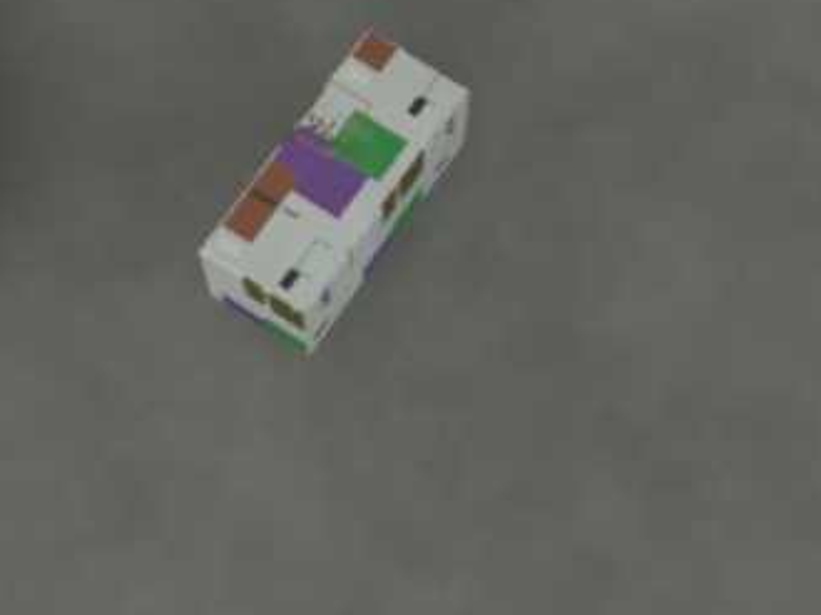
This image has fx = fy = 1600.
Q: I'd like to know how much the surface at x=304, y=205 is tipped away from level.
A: 0 degrees.
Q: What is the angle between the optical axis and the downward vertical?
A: 20 degrees.
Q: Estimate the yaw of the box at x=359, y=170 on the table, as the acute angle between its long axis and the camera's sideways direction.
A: 56 degrees.
